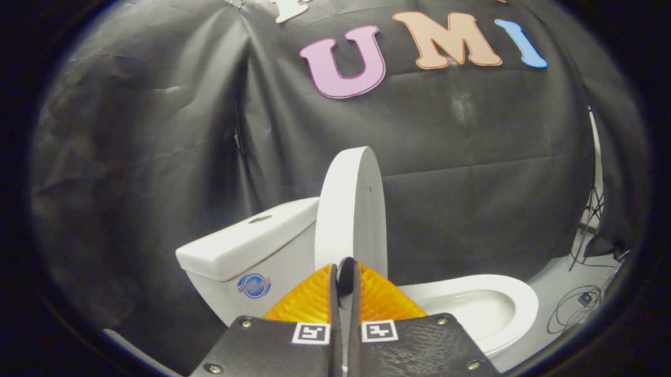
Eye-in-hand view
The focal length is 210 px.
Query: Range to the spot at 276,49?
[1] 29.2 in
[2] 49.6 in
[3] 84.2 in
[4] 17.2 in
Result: [1]
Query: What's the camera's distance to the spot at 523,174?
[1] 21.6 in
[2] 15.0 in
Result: [1]
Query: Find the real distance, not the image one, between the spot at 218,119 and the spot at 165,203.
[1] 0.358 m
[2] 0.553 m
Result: [1]
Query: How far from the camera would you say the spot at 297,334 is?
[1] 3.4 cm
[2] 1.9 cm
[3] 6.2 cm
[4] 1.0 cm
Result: [3]
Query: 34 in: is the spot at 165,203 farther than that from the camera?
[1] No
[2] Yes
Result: [1]
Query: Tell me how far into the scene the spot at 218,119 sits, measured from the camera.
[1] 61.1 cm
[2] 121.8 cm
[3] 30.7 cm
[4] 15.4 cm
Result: [1]
